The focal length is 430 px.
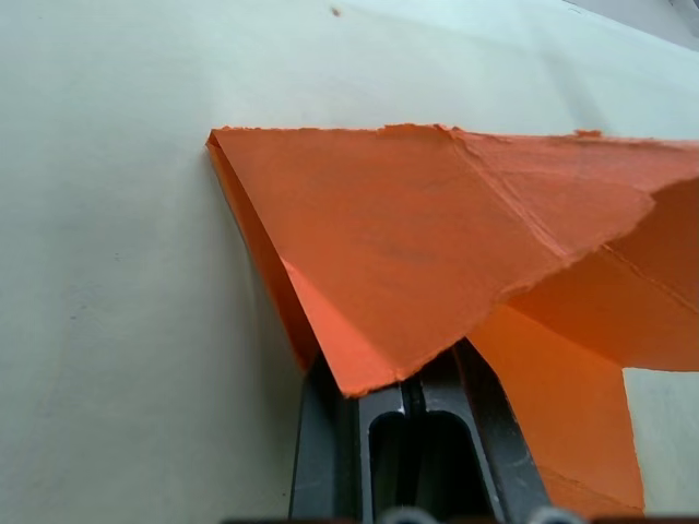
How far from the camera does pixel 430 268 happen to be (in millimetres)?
73

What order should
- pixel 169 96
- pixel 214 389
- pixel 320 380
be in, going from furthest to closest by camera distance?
pixel 169 96 > pixel 214 389 > pixel 320 380

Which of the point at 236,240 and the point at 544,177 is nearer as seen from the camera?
the point at 544,177

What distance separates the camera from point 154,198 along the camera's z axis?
101 mm

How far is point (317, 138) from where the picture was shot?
10.1 cm

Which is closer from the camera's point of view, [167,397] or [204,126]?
[167,397]

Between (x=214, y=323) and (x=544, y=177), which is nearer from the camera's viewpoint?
(x=544, y=177)

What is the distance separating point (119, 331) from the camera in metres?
0.085

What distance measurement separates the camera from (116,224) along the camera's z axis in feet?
0.309

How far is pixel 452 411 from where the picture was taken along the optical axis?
6.0 centimetres

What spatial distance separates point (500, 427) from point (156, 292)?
71mm

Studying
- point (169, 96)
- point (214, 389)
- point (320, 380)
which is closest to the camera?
point (320, 380)

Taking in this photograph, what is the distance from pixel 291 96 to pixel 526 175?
3.44 inches

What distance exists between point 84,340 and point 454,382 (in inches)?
2.68

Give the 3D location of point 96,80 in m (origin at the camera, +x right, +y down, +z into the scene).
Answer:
(-0.064, -0.045, 0.108)

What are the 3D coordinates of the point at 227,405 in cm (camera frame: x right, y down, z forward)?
(-2.5, 2.9, 8.7)

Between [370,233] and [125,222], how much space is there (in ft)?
0.184

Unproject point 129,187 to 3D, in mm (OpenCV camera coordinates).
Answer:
(-51, -17, 100)

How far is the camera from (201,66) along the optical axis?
0.410 ft

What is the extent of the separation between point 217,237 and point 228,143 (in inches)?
0.85

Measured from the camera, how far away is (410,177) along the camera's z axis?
81mm

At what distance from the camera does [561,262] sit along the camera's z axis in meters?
0.066
